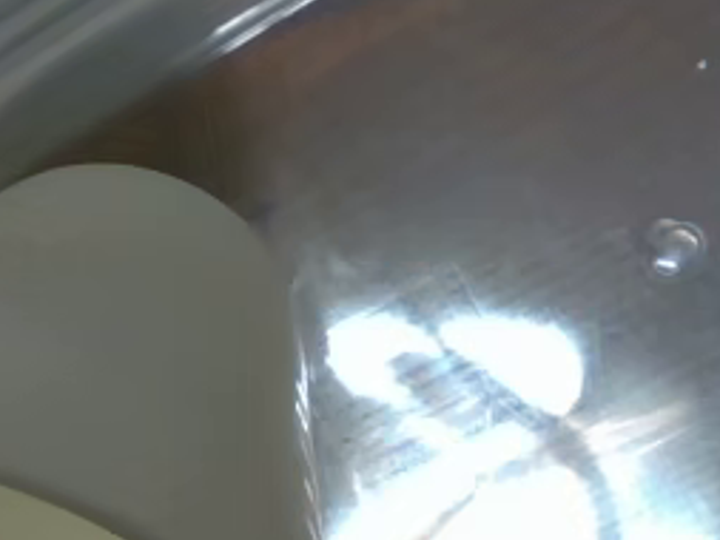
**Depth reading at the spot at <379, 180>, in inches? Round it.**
It's roughly 7 inches from the lens.

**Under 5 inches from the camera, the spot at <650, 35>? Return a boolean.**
False

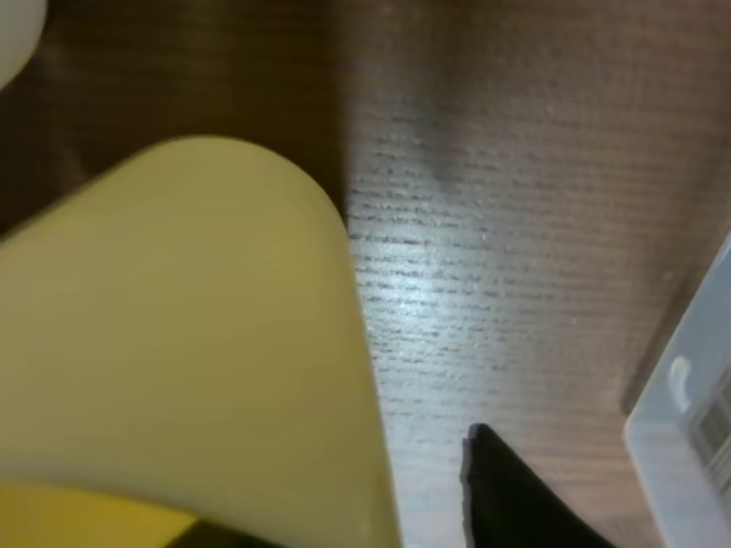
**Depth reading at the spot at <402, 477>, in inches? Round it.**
It's roughly 7 inches from the lens.

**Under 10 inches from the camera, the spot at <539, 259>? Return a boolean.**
True

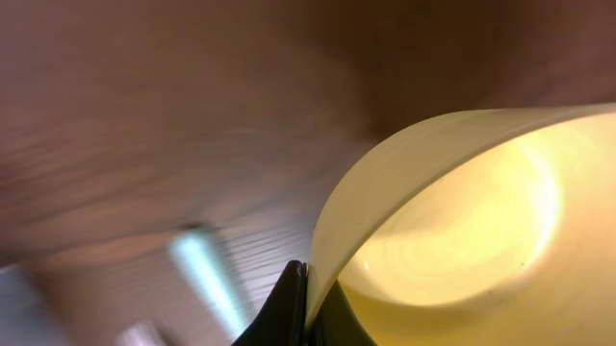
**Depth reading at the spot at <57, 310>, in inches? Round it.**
It's roughly 9 inches from the lens.

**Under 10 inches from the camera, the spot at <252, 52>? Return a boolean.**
True

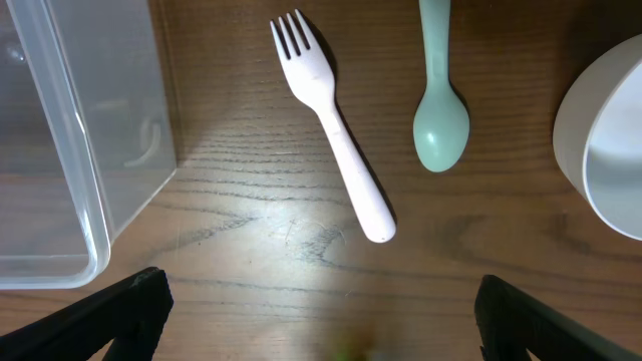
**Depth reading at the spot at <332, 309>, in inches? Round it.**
It's roughly 10 inches from the lens.

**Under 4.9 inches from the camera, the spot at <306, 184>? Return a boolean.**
False

